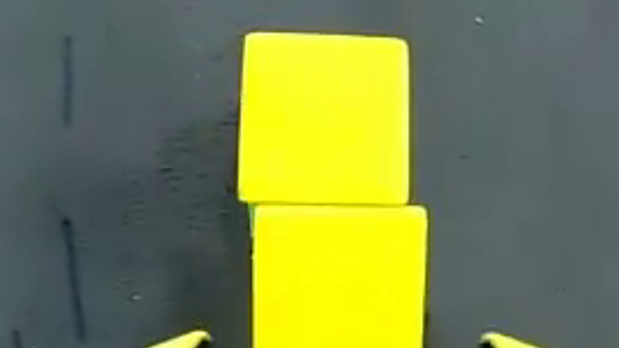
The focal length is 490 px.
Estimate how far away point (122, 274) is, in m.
0.165
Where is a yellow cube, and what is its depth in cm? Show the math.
Position in the image: (325, 99)
Edges: (323, 36), (323, 204)
Size in the image = 204 − 36 = 168 px
Actual size ≈ 3.0 cm
Depth = focal length × actual size / size in the image = 490 × 3.0 / 168 = 8.8 cm
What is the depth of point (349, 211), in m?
0.085
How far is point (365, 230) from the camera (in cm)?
8.5
